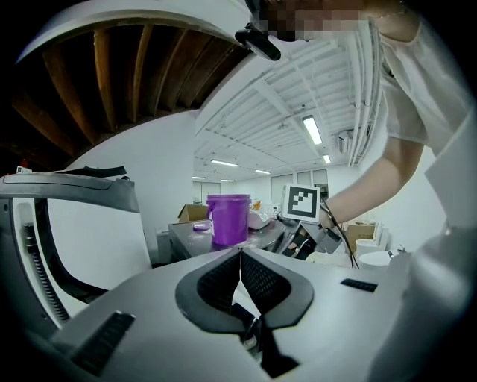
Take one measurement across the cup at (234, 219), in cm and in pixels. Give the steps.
Physical size ≈ 11.7 cm
Edge pixels: (212, 220), (247, 219)
Size in the image = √((247 − 212)² + (220 − 219)²) = 35 px
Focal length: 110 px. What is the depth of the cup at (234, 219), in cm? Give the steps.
Depth = focal length × physical size ÷ size in the image = 110 × 11.7 ÷ 35 = 36.8 cm
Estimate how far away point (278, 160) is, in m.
4.483
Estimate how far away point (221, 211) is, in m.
0.347
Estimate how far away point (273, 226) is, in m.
0.565
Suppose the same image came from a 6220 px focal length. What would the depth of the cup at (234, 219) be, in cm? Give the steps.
Depth = focal length × physical size ÷ size in the image = 6220 × 11.7 ÷ 35 = 2079.3 cm
